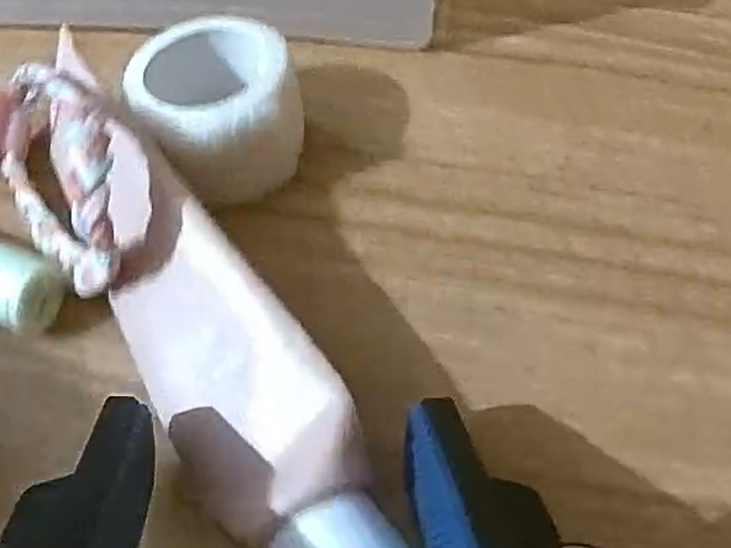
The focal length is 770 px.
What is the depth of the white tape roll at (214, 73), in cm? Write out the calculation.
True span: about 4.3 cm
Edge pixels: (169, 28), (289, 178)
Span in the image = sqrt((289 - 169)^2 + (178 - 28)^2) = 192 px
Depth = focal length * true span / span in the image = 770 * 4.3 / 192 = 17.2 cm
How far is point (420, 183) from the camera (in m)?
0.165
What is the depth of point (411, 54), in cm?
19.0
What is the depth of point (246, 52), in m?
0.165
